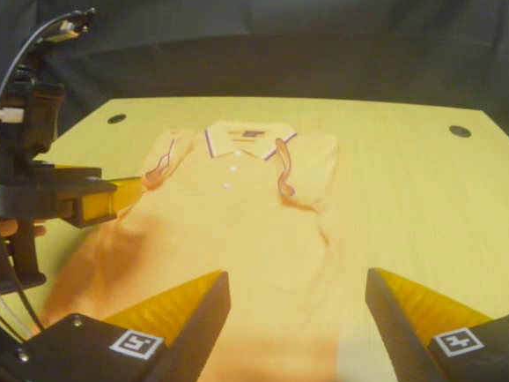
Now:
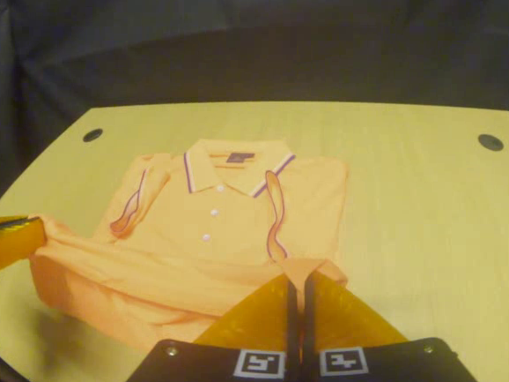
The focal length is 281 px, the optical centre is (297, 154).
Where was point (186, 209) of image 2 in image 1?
[209, 167]
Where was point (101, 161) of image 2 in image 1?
[126, 138]
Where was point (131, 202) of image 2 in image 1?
[163, 160]
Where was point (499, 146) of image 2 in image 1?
[468, 134]
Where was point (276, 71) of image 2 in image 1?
[282, 71]
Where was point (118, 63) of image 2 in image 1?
[144, 58]
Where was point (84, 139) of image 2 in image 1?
[108, 122]
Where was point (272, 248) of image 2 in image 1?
[282, 189]
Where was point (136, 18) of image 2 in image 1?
[164, 21]
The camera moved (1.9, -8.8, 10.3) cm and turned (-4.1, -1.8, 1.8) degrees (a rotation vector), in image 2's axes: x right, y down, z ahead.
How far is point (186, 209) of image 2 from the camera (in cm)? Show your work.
Match in image 1: (209, 167)
Lens distortion: too large to triangulate
Estimated depth ≈ 35.1 cm
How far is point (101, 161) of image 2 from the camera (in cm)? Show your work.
Match in image 1: (126, 138)
Lens distortion: too large to triangulate
Estimated depth ≈ 44.8 cm
